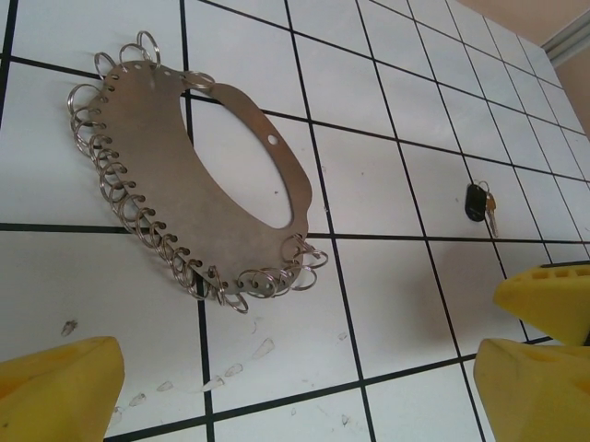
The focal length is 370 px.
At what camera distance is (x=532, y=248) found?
39.9 centimetres

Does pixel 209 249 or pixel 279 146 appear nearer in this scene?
pixel 209 249

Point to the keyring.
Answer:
(170, 184)

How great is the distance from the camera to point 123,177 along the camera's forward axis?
7.96 inches

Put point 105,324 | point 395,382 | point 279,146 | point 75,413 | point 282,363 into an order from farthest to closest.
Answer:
point 279,146
point 395,382
point 282,363
point 105,324
point 75,413

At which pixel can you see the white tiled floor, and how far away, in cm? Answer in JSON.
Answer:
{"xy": [387, 175], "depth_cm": 32.3}

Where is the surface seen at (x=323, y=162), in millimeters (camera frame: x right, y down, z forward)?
(24, -48, 289)

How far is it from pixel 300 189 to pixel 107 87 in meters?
0.139

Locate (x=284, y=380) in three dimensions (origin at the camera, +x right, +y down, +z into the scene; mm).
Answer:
(-5, 91, 208)

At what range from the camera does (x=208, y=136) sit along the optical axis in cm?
24.5

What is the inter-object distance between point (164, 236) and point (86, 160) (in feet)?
0.197

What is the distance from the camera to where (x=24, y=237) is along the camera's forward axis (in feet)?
0.567

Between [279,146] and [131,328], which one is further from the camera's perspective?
[279,146]

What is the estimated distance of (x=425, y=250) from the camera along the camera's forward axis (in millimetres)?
309

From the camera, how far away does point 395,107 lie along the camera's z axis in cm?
36.9

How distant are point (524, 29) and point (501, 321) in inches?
24.57

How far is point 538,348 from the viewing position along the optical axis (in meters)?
0.083

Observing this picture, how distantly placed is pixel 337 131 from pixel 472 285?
182mm

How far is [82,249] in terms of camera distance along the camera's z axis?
0.183 m
